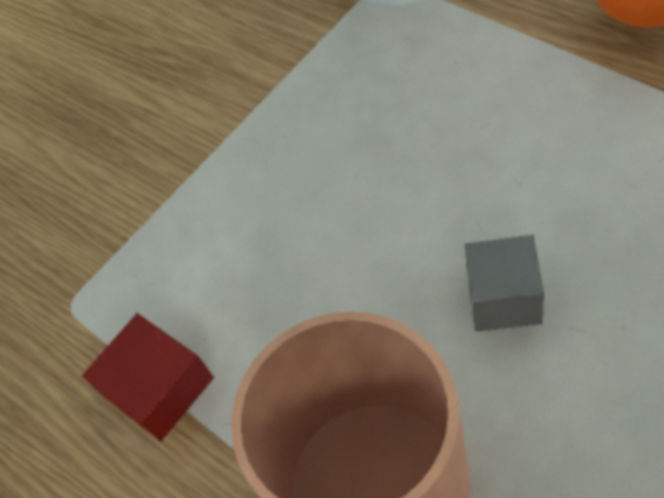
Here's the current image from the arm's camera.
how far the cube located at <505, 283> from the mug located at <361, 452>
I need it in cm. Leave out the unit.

8.2

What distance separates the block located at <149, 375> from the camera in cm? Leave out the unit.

33.8

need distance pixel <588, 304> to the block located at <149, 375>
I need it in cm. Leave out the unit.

17.2

